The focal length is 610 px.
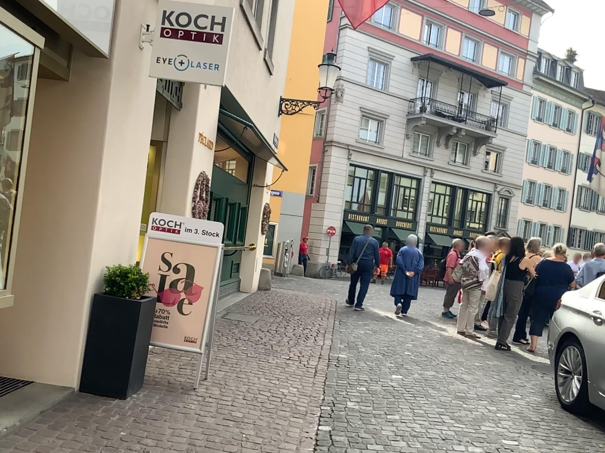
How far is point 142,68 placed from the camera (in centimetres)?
471

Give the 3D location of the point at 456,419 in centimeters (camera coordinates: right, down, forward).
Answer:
(119, 150, 477)

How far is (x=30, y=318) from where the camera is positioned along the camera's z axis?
13.9ft

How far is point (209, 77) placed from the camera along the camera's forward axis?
4804mm

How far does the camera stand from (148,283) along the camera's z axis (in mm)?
4589

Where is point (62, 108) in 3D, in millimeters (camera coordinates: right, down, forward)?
(-1695, -831, 4292)

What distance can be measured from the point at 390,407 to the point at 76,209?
2.89 m

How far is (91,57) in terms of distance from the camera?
4300mm

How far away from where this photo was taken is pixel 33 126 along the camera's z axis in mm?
4247

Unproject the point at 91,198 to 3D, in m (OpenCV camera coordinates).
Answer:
(-1.47, -0.20, 4.23)

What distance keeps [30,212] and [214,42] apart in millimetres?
1869

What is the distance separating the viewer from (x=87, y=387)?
422 cm

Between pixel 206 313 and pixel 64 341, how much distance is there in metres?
1.12

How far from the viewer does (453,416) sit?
15.9 feet

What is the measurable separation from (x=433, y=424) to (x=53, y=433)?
2.68 m

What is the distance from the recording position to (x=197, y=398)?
179 inches
